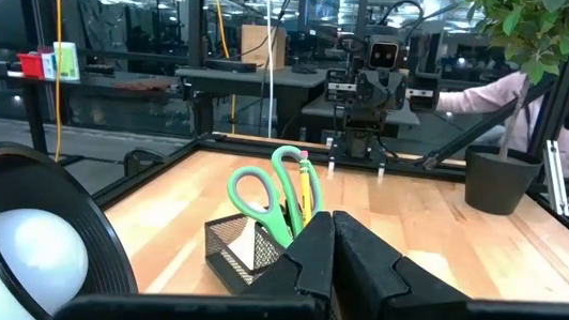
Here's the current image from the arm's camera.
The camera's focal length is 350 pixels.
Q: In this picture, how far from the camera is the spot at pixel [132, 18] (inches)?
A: It's roughly 139.3in from the lens.
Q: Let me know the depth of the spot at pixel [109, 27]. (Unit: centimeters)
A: About 357.8cm.
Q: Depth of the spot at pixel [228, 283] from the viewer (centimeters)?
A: That's 36.6cm.
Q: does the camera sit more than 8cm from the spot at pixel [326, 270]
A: No
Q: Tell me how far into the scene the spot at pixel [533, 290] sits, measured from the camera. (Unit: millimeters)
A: The depth is 395mm.
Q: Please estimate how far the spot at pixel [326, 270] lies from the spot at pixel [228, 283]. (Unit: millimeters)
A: 326mm
